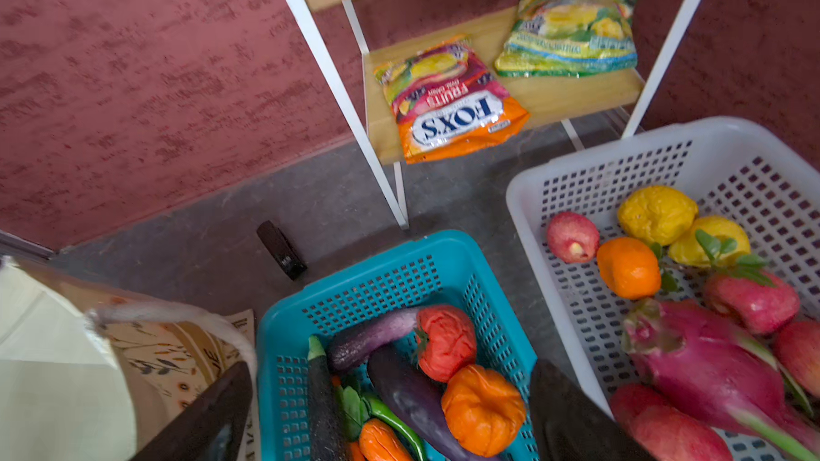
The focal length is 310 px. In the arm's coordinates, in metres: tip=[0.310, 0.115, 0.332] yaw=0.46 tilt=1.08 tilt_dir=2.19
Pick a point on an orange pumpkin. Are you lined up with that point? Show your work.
Orange pumpkin: pixel (482, 408)
Going straight down, the gripper lands at: (459, 409)
Gap right in the image ≈ 0.020 m
Gap up in the image ≈ 0.000 m
Image right, in the arm's axes = (cos(yaw), sin(yaw)) = (cos(0.46), sin(0.46)) = (0.896, 0.444)
Image up, in the arm's axes = (-sin(yaw), cos(yaw)) = (-0.444, 0.896)
Move = gap right · image right + gap up · image up = 0.020 · (0.896, 0.444) + 0.000 · (-0.444, 0.896) = (0.018, 0.009) m
Target = tip + move = (0.310, 0.115) + (0.018, 0.009) = (0.328, 0.124) m
Distance to move = √(0.018² + 0.009²) = 0.02012 m
Lined up (within 0.02 m)? 0.02012 ≥ 0.02, so no
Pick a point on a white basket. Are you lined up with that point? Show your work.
White basket: pixel (570, 161)
Going straight down, the gripper lands at: (459, 409)
Gap right in the image ≈ 0.159 m
Gap up in the image ≈ 0.222 m
Image right, in the arm's axes = (cos(yaw), sin(yaw)) = (cos(0.46), sin(0.46)) = (0.896, 0.444)
Image up, in the arm's axes = (-sin(yaw), cos(yaw)) = (-0.444, 0.896)
Move = gap right · image right + gap up · image up = 0.159 · (0.896, 0.444) + 0.222 · (-0.444, 0.896) = (0.044, 0.270) m
Target = tip + move = (0.310, 0.115) + (0.044, 0.270) = (0.354, 0.385) m
Distance to move = √(0.044² + 0.270²) = 0.274 m
Lined up (within 0.02 m)? 0.274 ≥ 0.02, so no
